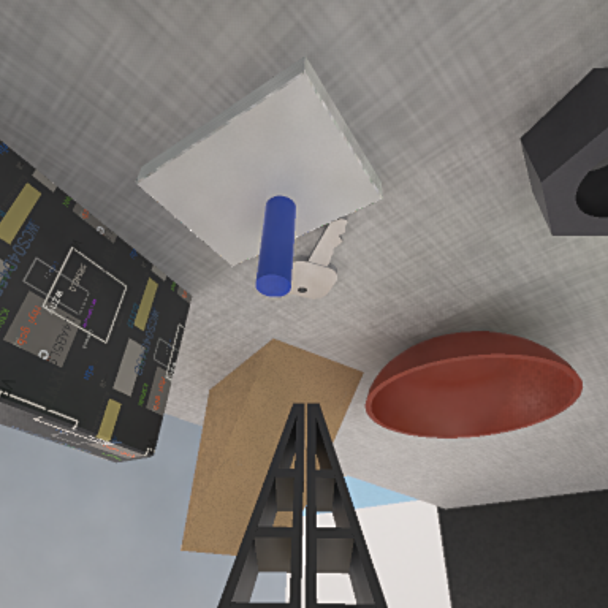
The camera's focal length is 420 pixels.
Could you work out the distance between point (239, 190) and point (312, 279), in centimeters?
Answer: 5 cm
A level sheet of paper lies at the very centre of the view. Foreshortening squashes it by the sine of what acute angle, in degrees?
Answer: 36°
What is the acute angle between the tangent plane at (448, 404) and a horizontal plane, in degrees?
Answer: 43°
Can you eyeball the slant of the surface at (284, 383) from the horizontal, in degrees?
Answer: 48°
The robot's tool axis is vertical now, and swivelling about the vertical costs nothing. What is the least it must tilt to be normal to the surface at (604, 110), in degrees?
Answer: 90°
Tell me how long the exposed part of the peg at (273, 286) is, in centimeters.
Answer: 3 cm
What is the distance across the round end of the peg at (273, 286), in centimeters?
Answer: 1 cm
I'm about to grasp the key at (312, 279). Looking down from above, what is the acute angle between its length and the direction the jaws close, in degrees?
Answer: 69°
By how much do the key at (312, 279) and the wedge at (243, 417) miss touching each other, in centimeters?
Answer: 4 cm
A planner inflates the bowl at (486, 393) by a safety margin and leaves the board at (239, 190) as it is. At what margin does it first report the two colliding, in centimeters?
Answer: 8 cm
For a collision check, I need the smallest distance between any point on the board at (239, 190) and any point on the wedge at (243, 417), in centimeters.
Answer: 6 cm
